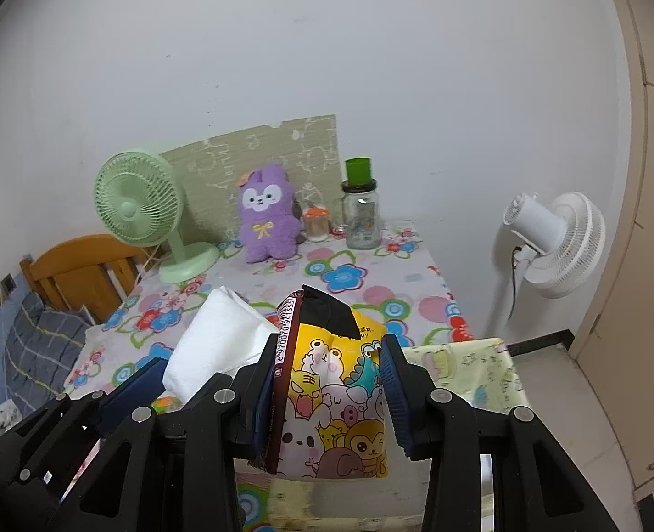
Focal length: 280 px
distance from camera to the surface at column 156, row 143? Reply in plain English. Somewhere near 593 mm.
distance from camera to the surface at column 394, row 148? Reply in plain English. Somewhere near 615 mm.
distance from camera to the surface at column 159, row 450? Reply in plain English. Somewhere near 55 mm.
